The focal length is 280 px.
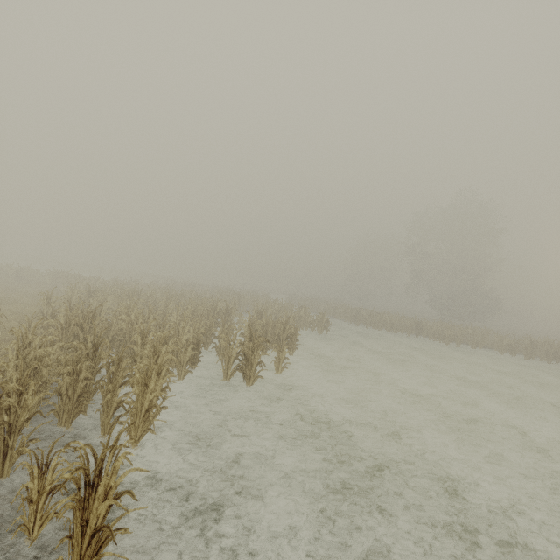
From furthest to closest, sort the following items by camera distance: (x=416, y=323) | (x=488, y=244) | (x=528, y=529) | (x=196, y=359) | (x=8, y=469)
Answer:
(x=488, y=244)
(x=416, y=323)
(x=196, y=359)
(x=528, y=529)
(x=8, y=469)

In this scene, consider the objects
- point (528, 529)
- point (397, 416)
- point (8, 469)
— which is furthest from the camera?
point (397, 416)

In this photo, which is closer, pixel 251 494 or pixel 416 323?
pixel 251 494

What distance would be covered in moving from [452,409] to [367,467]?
236 inches

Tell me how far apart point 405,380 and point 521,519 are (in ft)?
25.5

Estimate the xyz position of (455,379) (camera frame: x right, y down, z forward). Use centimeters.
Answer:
(888, 503, 1418)

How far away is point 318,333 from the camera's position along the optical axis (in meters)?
21.4

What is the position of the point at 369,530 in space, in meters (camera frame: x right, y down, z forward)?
(1.44, 4.03, 4.50)

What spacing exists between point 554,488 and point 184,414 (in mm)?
8775

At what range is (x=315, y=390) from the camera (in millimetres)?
10086

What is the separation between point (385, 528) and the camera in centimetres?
460

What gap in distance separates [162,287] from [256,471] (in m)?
20.5

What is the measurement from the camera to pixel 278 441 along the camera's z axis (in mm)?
6578

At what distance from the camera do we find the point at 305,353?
1499 cm

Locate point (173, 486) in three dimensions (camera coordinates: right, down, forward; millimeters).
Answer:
(-1795, 3493, 4727)

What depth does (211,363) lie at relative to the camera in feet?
37.0

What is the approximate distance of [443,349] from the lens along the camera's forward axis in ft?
72.9

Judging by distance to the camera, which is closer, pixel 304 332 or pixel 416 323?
pixel 304 332

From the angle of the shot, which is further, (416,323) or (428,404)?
(416,323)

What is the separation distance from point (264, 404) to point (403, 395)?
599 centimetres

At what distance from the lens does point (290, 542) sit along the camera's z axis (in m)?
4.08
